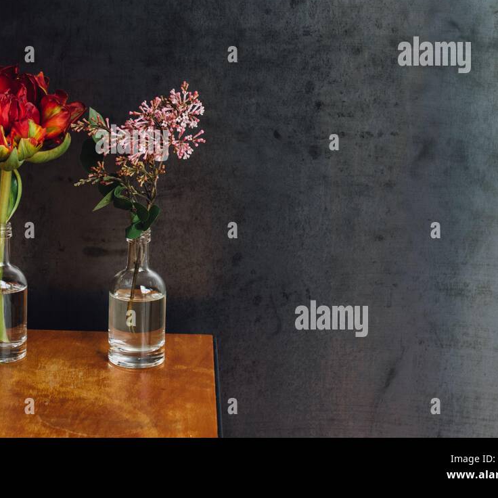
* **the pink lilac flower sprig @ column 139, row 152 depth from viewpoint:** 32.5 inches
